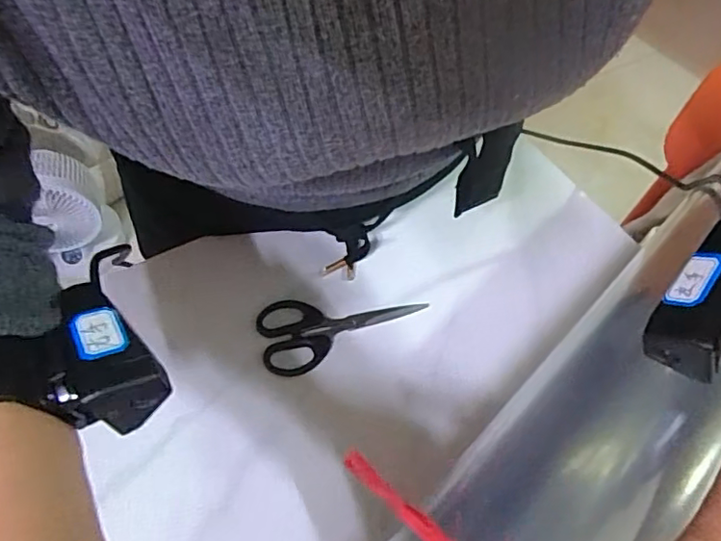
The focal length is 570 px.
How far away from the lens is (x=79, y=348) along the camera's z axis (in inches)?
9.35

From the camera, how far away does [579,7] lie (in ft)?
0.688

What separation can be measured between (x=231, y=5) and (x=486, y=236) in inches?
14.61

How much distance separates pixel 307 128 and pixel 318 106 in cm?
1.1

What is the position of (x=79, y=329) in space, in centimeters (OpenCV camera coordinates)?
(-12.0, 2.5, 24.4)

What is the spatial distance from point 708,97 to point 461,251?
1.490ft

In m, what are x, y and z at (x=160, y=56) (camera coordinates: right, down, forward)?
(-0.069, -0.074, 0.197)

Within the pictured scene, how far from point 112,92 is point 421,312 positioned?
1.034 ft

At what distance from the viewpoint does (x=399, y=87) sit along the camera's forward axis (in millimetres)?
221

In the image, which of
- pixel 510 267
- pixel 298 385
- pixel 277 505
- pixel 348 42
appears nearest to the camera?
pixel 348 42

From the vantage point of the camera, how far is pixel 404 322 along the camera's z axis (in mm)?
466

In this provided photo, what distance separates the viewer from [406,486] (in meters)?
0.393

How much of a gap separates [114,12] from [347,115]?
89mm

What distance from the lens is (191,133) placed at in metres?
0.228

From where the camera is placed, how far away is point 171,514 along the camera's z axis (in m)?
0.375

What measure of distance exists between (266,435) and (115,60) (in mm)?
288

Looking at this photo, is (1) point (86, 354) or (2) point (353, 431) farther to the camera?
(2) point (353, 431)

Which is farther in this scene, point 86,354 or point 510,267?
point 510,267

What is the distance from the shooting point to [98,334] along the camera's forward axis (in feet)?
0.799

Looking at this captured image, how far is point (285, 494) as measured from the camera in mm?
386

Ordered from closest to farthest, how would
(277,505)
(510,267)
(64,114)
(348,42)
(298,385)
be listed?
(348,42)
(64,114)
(277,505)
(298,385)
(510,267)

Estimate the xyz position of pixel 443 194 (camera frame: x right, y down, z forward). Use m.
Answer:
(0.077, -0.070, 0.530)

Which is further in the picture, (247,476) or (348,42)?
(247,476)
